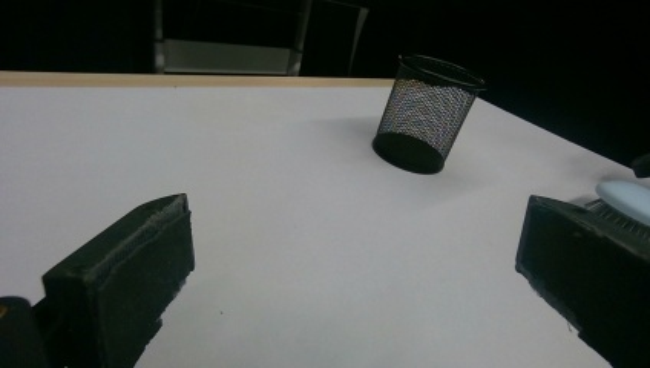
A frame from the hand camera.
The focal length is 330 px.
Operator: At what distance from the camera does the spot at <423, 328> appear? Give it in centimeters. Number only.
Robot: 19.2
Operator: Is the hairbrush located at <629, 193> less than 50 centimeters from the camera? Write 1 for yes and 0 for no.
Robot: 1
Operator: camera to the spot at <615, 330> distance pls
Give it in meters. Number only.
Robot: 0.065
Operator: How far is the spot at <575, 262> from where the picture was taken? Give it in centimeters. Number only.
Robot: 7.3
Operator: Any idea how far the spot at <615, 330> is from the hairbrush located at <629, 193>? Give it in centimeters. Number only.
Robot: 40.7
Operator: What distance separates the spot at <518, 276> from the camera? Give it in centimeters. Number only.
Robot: 24.9
